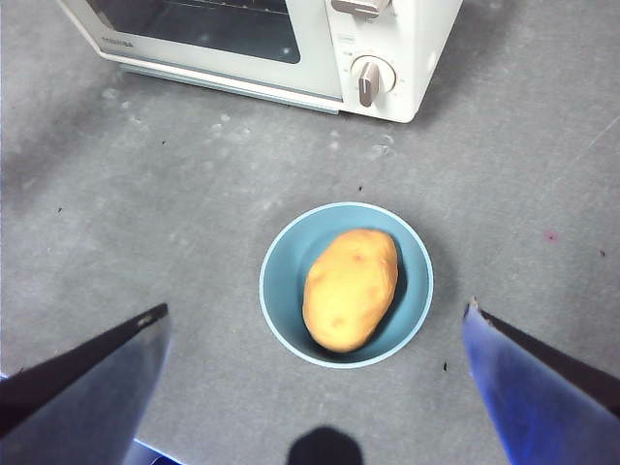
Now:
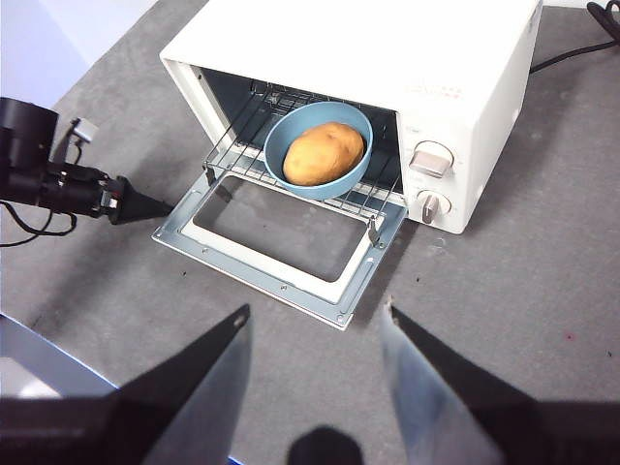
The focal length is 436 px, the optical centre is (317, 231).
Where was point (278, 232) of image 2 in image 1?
[182, 148]
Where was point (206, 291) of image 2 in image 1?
[89, 229]
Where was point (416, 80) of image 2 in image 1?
out of view
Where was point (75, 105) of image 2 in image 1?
out of view
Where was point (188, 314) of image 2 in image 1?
[66, 260]
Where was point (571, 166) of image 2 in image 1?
[539, 36]
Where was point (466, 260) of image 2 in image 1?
[419, 158]
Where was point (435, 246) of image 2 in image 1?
[380, 146]
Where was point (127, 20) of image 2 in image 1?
out of view
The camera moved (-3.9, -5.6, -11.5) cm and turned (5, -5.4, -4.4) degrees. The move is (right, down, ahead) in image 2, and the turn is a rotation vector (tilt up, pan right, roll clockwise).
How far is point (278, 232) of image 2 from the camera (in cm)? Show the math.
Match in image 1: (182, 148)
Lens distortion: small
Without the rotation = (182, 148) rotated by (-5, 5.4, 4.4) degrees = (232, 180)
Parallax in y = 180 - 232 = -52 px
Pixels from centre = 180 - 231 = -51 px
Depth = (focal length · move down - pixels from centre · move ahead) / parallax = (436 · (-5.6) - (-51) · (-11.5)) / (-52) = (-2441.6 - 586.5) / (-52) = -3028.1 / (-52) = 58.2 cm
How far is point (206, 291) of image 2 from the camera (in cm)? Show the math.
Match in image 1: (89, 229)
Lens distortion: small
Without the rotation = (89, 229) rotated by (-5, 5.4, 4.4) degrees = (138, 251)
Parallax in x = 138 - 206 = -68 px
Pixels from centre = 138 - 317 = -179 px
Depth = (focal length · move right - pixels from centre · move ahead) / parallax = (436 · (-3.9) - (-179) · (-11.5)) / (-68) = (-1700.4 - 2058.5) / (-68) = -3758.9 / (-68) = 55.3 cm
